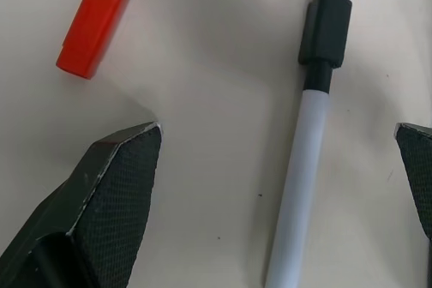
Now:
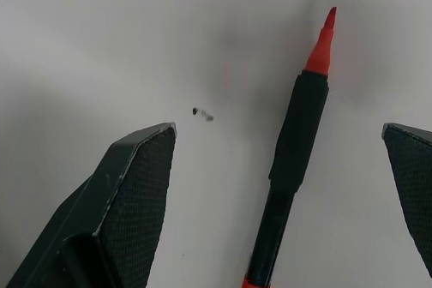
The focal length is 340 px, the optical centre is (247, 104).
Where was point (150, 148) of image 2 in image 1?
on the gripper
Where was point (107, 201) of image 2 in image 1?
on the gripper
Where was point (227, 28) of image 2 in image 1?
out of view
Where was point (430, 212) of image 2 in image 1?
on the gripper
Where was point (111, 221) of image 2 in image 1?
on the gripper
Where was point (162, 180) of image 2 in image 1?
on the gripper
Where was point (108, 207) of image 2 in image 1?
on the gripper
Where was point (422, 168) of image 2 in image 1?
on the gripper
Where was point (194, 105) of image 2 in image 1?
out of view
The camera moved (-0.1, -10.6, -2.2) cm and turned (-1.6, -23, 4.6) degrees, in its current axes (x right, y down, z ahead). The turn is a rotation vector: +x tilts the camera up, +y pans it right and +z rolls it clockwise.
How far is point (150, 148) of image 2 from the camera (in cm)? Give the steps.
Match in image 1: it moves with the camera, so can't triangulate
Depth by eye ≈ 8.2 cm
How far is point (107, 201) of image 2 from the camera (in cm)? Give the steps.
Match in image 1: it moves with the camera, so can't triangulate
Depth by eye ≈ 6.2 cm
